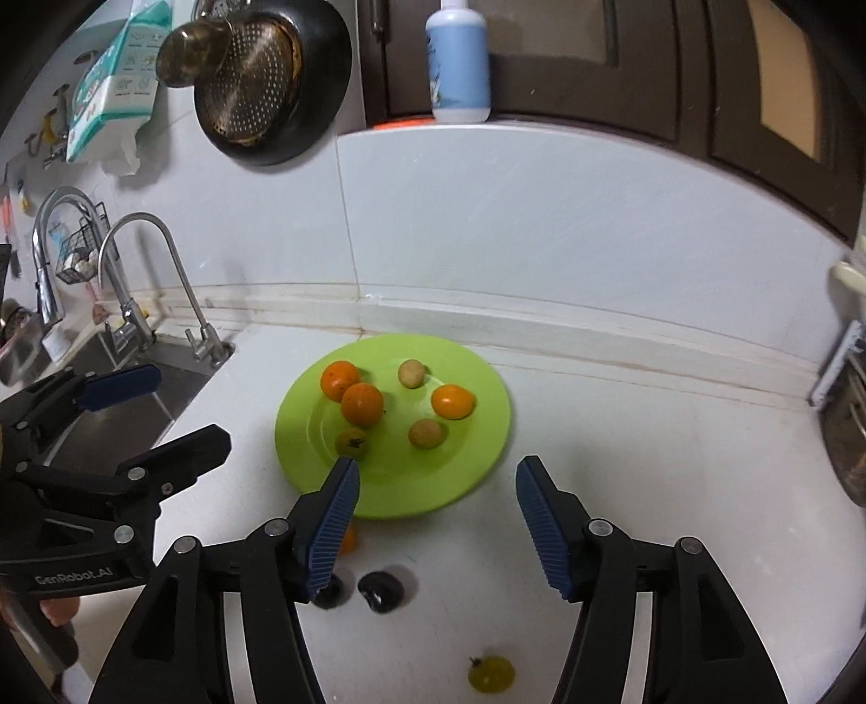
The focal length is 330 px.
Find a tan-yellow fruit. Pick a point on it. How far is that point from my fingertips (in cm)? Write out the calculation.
Where the fingertips would meet: pixel (440, 464), depth: about 12.9 cm
Tan-yellow fruit: pixel (425, 434), depth: about 26.7 cm
Forward = object depth - fingertip depth = 26.7 - 12.9 = 13.8 cm
Right of the fingertips: about -1.1 cm
Down from the fingertips: about 1.3 cm
Total distance = sqrt(forward^2 + right^2 + down^2) = sqrt(13.8^2 + (-1.1)^2 + 1.3^2) = 13.9 cm
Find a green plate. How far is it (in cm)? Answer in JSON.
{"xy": [404, 480], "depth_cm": 25.2}
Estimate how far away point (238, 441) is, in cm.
29.2
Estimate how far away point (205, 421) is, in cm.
31.2
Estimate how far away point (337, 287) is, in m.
0.400
